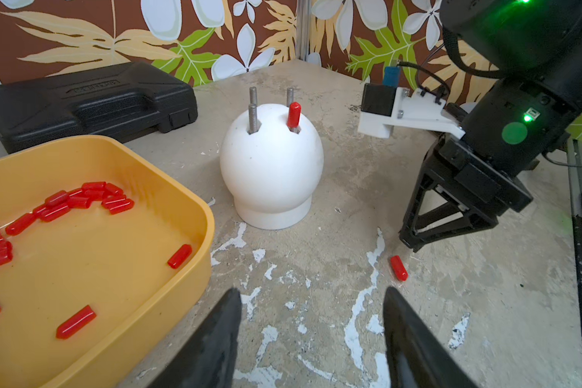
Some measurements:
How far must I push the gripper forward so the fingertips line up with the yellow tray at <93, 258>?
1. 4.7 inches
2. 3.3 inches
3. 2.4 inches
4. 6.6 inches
1

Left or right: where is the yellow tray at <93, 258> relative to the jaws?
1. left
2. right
1

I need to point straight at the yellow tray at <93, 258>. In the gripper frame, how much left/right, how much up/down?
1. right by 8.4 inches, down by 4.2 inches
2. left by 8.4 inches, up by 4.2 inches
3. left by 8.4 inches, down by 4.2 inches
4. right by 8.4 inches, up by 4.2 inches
3

